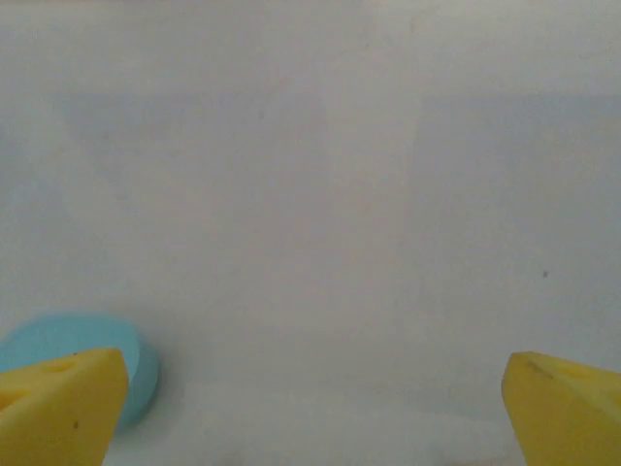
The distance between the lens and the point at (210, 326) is 16.4 cm.
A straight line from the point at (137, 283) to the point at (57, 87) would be 22.1 cm long.
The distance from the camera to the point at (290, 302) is 16.8 cm.
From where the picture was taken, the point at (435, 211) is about 19.3 cm away.
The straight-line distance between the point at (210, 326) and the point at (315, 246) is 6.1 cm.
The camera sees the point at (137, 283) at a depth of 18.0 cm.
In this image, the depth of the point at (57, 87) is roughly 30.2 cm.
